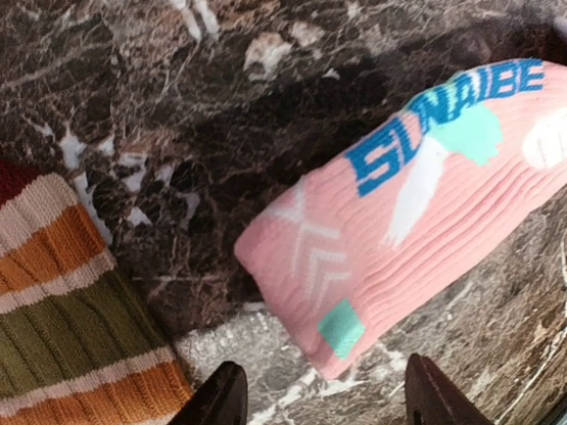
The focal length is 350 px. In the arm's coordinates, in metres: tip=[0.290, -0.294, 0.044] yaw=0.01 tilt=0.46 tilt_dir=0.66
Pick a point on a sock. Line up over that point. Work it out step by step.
Sock: at (384, 225)
Spot straight below the gripper: (294, 328)
Gap right in the image ≈ 0.020 m
Gap up in the image ≈ 0.042 m
Image right, in the arm's axes = (cos(yaw), sin(yaw)) = (cos(0.01), sin(0.01)) = (1.000, 0.010)
Image up, in the arm's axes = (-sin(yaw), cos(yaw)) = (-0.010, 1.000)
Move = gap right × image right + gap up × image up = 0.020 × (1.000, 0.010) + 0.042 × (-0.010, 1.000) = (0.020, 0.042) m
New position = tip + move = (0.290, -0.294) + (0.020, 0.042) = (0.310, -0.252) m
Distance to move = √(0.020² + 0.042²) = 0.047 m
Lined up before moving (within 0.02 m)? 0.047 ≥ 0.02, so no
